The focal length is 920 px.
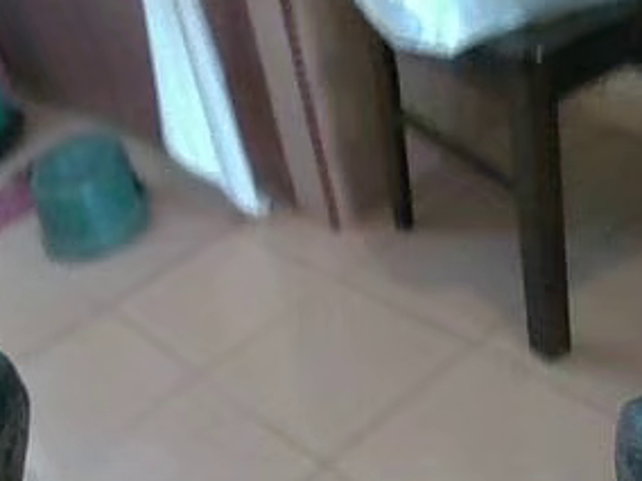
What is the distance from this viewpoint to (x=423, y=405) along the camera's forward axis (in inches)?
43.29

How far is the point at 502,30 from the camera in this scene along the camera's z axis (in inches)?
38.06

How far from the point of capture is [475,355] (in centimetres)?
115.1

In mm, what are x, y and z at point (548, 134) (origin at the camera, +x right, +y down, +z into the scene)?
(230, -105, 973)

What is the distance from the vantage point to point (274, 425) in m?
1.124

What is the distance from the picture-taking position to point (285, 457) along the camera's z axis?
3.538 ft

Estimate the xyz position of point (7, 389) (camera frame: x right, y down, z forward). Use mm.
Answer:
(-33, 15, 93)

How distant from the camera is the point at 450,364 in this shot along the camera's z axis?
3.770 ft

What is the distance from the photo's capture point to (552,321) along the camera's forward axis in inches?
43.18

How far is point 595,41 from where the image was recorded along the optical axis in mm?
947

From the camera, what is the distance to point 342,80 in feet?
4.399

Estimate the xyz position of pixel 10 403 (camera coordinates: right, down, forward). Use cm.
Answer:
(-3.2, 1.7, 9.3)
